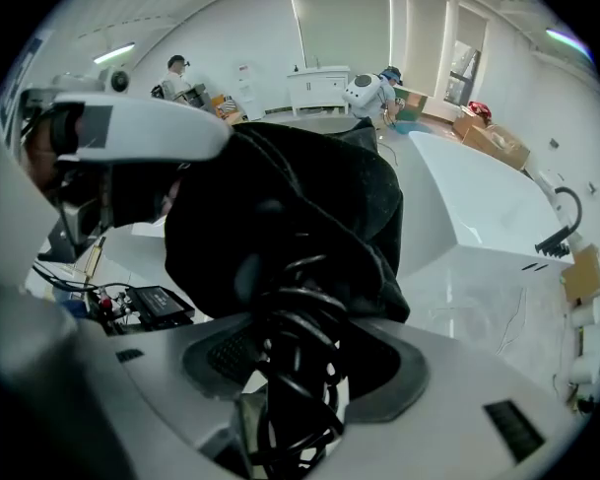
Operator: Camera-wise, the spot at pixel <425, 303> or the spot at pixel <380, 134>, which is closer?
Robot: The spot at pixel <425, 303>
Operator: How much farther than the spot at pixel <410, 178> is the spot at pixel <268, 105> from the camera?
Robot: 72.1 inches
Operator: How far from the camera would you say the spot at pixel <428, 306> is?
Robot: 24.9 inches
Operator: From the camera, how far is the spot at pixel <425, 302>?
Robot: 25.1 inches
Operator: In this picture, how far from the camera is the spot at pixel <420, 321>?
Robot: 24.5 inches
